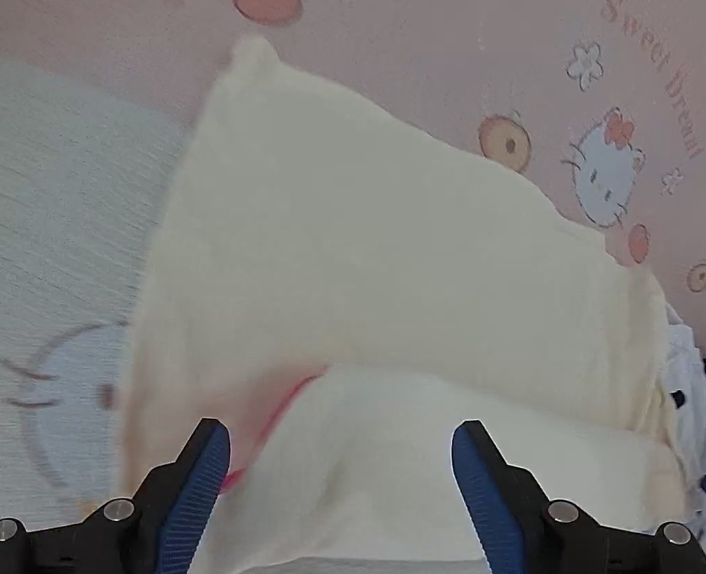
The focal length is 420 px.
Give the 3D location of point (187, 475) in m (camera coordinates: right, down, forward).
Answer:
(-0.036, 0.040, 0.080)

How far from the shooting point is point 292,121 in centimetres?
28.4

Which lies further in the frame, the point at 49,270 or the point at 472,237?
the point at 472,237

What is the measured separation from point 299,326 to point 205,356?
0.055m

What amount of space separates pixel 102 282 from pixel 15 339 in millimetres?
54

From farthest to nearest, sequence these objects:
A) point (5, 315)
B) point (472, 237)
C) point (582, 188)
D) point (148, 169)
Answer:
1. point (582, 188)
2. point (472, 237)
3. point (148, 169)
4. point (5, 315)

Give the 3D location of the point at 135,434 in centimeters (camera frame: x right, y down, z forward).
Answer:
(-9.9, 6.6, 16.6)

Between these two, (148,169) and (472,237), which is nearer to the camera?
(148,169)

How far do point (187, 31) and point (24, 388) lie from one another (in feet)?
0.900

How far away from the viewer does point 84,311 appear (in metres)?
0.173

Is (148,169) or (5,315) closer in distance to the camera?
(5,315)

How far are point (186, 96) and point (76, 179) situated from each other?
0.316 feet

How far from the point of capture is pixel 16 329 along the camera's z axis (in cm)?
15.2

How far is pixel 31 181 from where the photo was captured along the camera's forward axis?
0.582 ft

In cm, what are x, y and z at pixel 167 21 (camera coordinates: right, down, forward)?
(-14.2, -21.0, 26.0)

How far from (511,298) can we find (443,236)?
0.258 feet

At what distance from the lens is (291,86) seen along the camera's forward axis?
29.9cm

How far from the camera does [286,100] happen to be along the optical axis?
0.951 feet

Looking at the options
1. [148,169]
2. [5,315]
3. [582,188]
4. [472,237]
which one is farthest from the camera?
[582,188]

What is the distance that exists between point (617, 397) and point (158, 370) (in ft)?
1.386

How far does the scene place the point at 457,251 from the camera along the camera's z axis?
1.032ft

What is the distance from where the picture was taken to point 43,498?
13.1cm

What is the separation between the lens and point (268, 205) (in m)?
0.246
